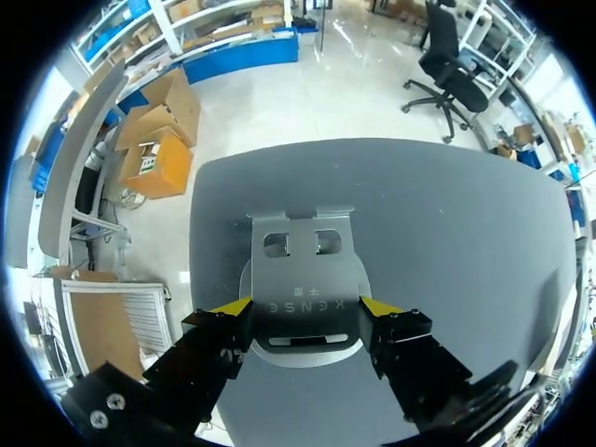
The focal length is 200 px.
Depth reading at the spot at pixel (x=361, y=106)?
Maybe 1140 millimetres.

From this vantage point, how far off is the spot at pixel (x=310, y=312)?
Roughly 102 millimetres from the viewpoint.

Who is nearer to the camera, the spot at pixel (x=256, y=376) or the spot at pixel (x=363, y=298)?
That would be the spot at pixel (x=363, y=298).

